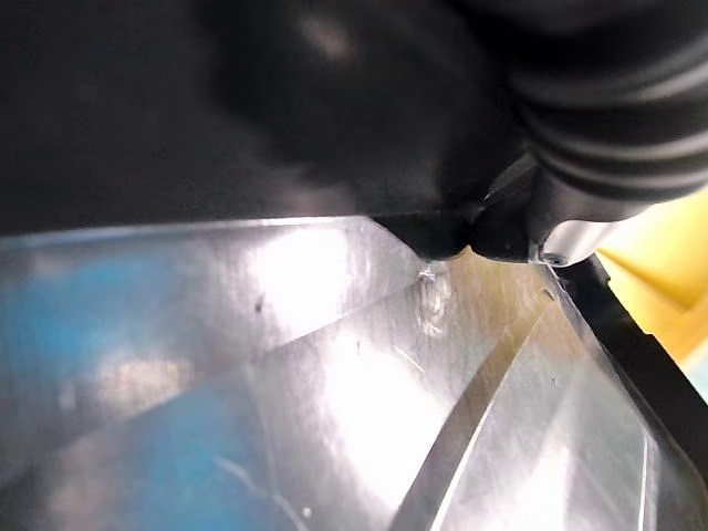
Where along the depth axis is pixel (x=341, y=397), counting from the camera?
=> 6.7 centimeters.
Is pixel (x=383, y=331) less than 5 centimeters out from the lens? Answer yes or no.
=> No.
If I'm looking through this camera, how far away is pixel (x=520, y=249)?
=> 8.5 centimeters.
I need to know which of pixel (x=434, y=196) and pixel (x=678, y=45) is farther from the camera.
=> Pixel (x=434, y=196).
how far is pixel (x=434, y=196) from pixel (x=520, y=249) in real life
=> 3.0 centimeters.
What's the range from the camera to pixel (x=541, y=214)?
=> 7.4 centimeters.
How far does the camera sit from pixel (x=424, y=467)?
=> 7.2 centimeters.
